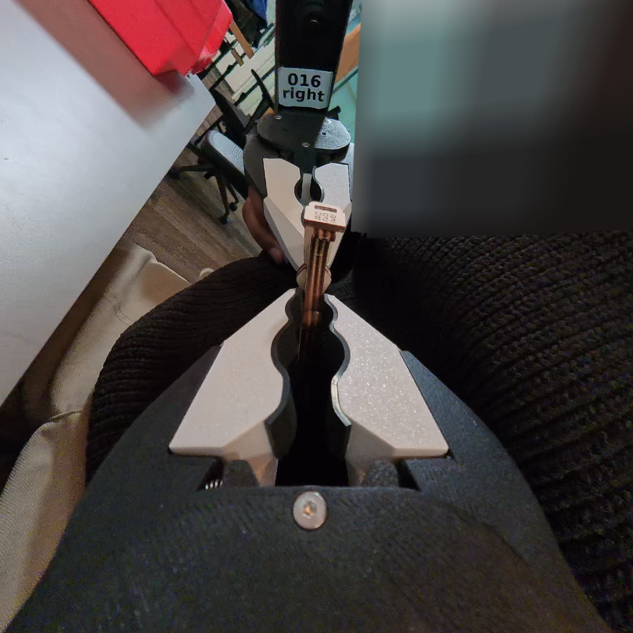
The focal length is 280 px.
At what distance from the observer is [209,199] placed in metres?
2.049

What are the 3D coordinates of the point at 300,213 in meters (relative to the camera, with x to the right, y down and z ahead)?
(-0.010, -0.063, 0.174)

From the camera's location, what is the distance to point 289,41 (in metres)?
0.181

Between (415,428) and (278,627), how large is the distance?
45 mm

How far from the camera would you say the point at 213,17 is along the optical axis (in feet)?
0.905

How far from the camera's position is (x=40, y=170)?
12.4cm

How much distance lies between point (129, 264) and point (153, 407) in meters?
0.224

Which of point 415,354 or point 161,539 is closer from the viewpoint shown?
point 161,539

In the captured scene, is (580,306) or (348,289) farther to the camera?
(348,289)

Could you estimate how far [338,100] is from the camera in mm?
4784

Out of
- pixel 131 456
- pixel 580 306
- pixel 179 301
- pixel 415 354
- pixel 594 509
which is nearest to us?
pixel 131 456

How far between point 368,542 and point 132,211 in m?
0.190

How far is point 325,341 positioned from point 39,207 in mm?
135

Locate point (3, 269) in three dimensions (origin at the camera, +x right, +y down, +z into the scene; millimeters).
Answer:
(-103, -15, 92)

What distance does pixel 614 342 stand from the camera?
0.333 feet

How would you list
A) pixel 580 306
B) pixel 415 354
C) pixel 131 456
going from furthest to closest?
1. pixel 415 354
2. pixel 580 306
3. pixel 131 456

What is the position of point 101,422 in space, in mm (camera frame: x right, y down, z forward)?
(-104, 51, 134)

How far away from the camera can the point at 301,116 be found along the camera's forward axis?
0.226 m

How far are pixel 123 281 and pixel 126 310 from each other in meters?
0.027

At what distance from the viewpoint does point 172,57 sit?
0.969 feet

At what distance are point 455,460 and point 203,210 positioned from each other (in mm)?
2122

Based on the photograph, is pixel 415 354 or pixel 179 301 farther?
pixel 179 301

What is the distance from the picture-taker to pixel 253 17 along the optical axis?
4.083 feet
